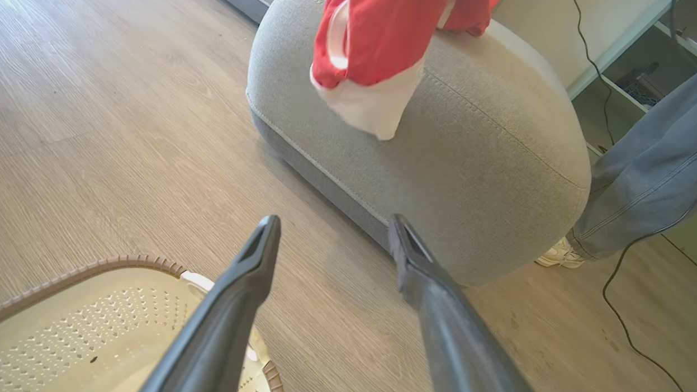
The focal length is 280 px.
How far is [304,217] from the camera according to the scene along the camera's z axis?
554 millimetres

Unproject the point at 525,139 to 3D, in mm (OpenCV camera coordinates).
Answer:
(215, -69, 333)

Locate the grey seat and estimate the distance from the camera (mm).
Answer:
[462, 180], 368 mm

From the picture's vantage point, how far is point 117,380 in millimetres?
294

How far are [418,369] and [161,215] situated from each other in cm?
49.7

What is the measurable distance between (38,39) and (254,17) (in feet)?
2.027

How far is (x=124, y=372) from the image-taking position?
301 millimetres

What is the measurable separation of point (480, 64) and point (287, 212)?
1.350 ft

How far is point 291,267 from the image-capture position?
479 millimetres

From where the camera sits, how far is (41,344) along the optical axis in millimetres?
223

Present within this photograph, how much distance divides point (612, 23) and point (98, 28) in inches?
77.60

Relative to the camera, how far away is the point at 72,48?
561 millimetres

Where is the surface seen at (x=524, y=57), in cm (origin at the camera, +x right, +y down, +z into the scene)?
(28.3, -22.3, 43.1)

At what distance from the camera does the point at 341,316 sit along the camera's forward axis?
1.521ft

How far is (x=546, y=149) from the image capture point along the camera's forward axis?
1.099 feet

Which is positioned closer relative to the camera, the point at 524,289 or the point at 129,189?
the point at 129,189

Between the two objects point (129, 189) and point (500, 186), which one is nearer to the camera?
point (500, 186)

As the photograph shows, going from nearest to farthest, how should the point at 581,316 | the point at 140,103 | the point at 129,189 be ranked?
the point at 129,189
the point at 140,103
the point at 581,316
